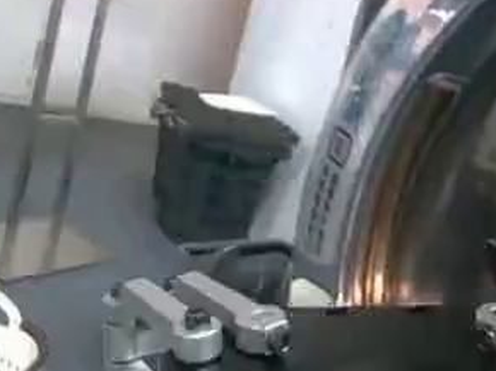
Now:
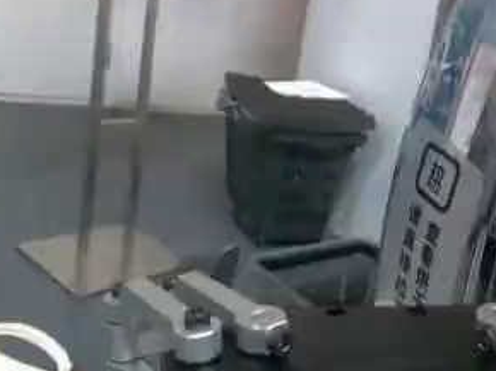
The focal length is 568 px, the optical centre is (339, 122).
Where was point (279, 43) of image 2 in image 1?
[213, 59]
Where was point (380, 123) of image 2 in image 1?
[303, 140]
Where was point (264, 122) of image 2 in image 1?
[196, 130]
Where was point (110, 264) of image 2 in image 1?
[35, 254]
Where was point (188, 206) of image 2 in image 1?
[113, 207]
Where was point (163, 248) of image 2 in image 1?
[87, 243]
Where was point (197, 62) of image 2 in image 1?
[129, 70]
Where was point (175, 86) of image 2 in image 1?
[104, 91]
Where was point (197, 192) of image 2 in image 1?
[122, 195]
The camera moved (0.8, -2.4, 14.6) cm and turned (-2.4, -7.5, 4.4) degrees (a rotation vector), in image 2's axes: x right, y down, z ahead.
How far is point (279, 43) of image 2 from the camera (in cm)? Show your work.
Same point in image 1: (213, 59)
Lens distortion: small
Without the rotation = (213, 59) rotated by (2.4, 7.5, -4.4) degrees = (283, 43)
Parallax in x = 283 - 279 = 4 px, too small to triangulate
Depth: about 351.8 cm
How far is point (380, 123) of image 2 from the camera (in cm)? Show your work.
Same point in image 1: (303, 140)
Lens distortion: small
Without the rotation = (303, 140) rotated by (2.4, 7.5, -4.4) degrees = (378, 116)
Parallax in y = 116 - 123 = -7 px, too small to triangulate
Depth: about 164.8 cm
